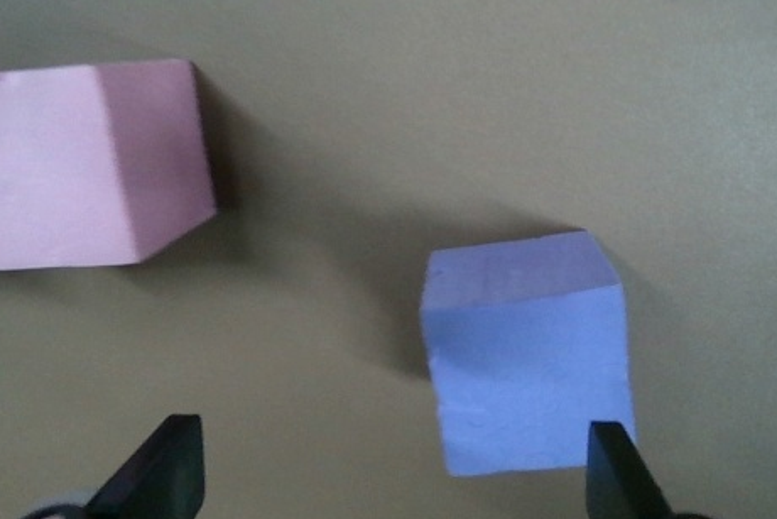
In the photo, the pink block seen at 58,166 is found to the left of the gripper.
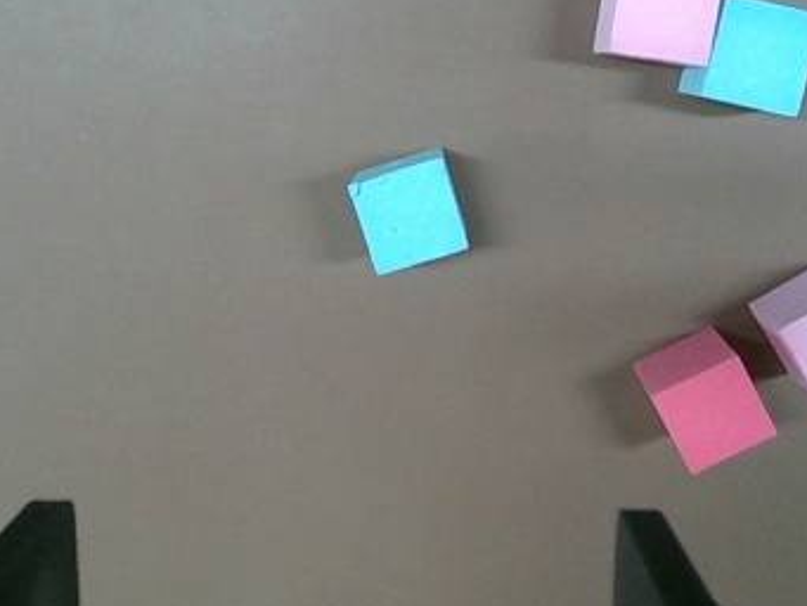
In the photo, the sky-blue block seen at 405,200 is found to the right of the gripper.
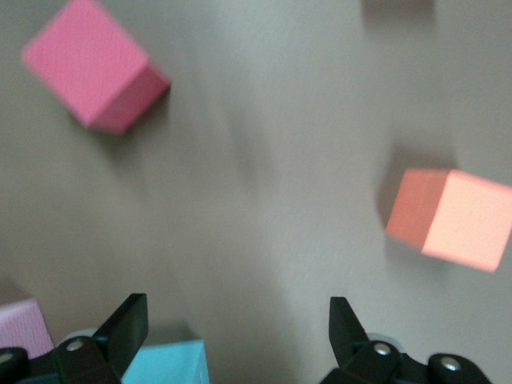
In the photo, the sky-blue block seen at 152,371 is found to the left of the gripper.
